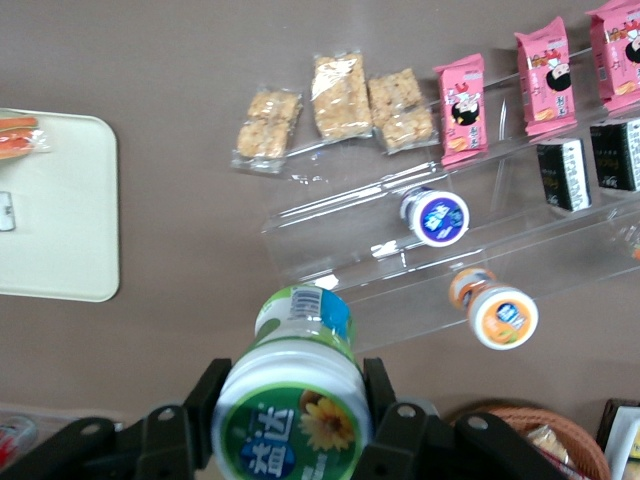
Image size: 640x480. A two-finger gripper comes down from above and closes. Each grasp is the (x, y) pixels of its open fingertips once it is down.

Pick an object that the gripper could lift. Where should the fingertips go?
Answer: [[415, 246], [450, 182]]

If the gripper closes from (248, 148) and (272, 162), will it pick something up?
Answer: No

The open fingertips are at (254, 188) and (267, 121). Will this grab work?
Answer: No

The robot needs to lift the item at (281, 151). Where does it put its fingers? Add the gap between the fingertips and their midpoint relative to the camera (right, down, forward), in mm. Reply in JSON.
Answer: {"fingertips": [[238, 120], [299, 139]], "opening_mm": 84, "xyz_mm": [-73, -145, 507]}

